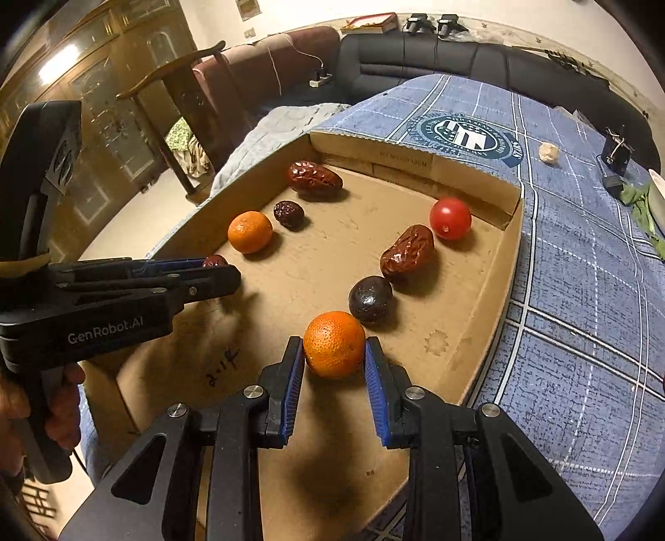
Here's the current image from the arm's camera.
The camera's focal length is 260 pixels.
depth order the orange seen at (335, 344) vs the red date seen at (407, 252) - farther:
The red date
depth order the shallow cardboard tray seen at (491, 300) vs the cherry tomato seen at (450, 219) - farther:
The cherry tomato
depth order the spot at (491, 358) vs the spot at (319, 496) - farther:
The spot at (491, 358)
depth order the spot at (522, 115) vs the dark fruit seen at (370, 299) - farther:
The spot at (522, 115)
